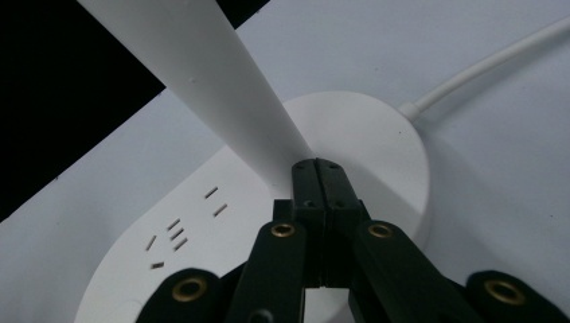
### Is a post in the frame?
Yep

